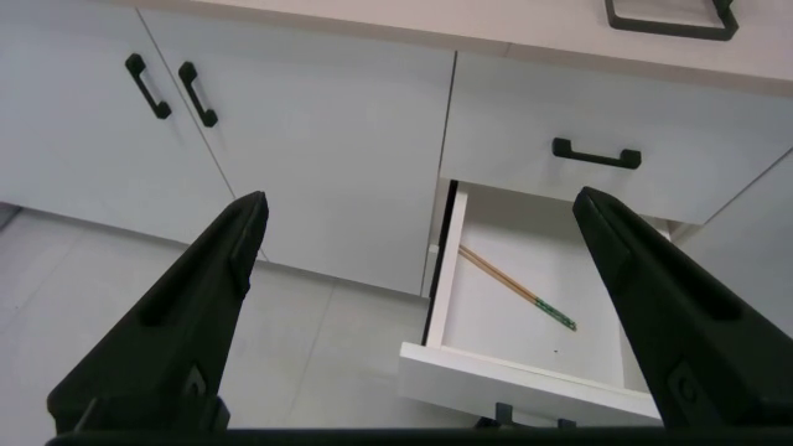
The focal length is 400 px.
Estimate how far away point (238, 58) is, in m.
0.527
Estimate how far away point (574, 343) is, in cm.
65.6
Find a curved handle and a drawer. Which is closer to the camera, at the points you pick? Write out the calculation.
Curved handle: at (188, 73), depth ~ 56.1 cm
Drawer: at (709, 134), depth ~ 44.9 cm
Depths: 44.9 < 56.1
Closer: drawer
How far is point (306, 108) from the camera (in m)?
0.568
